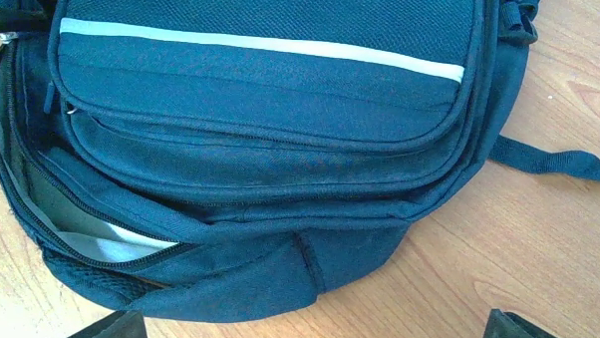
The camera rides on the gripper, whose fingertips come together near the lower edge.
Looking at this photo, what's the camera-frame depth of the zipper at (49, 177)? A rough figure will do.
21cm
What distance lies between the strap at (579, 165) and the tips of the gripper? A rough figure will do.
27cm
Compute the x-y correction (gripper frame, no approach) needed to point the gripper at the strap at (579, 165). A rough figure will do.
right: 19cm, down: 3cm
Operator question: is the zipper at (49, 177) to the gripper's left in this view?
yes
